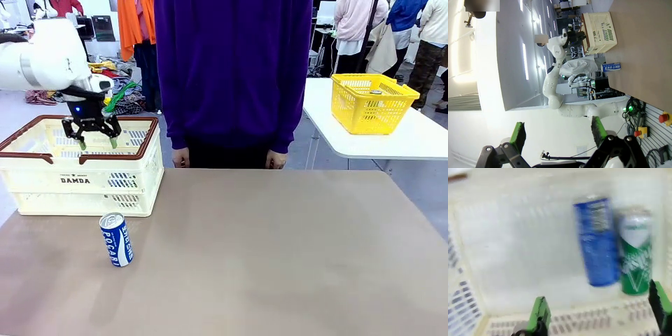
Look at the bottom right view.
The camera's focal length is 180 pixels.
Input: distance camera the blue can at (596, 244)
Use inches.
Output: Its depth is about 9.8 in.
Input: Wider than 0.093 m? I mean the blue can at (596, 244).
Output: No.
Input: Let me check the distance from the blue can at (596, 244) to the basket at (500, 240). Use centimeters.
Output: approx 15.8 cm
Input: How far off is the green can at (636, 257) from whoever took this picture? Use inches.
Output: The green can at (636, 257) sits about 10.2 in away.
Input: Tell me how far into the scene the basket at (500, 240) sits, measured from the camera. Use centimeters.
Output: 28.1 cm or so.
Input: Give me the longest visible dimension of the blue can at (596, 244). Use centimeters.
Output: 13.7 cm or so.
